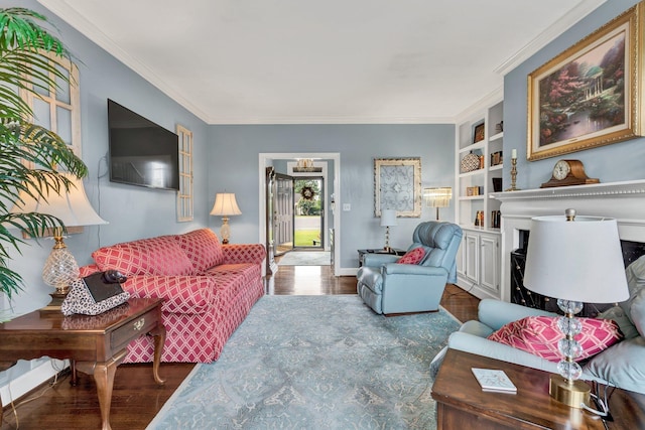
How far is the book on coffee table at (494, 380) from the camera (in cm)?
104.0
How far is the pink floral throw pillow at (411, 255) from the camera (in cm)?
343.4
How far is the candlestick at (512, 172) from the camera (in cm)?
290.0
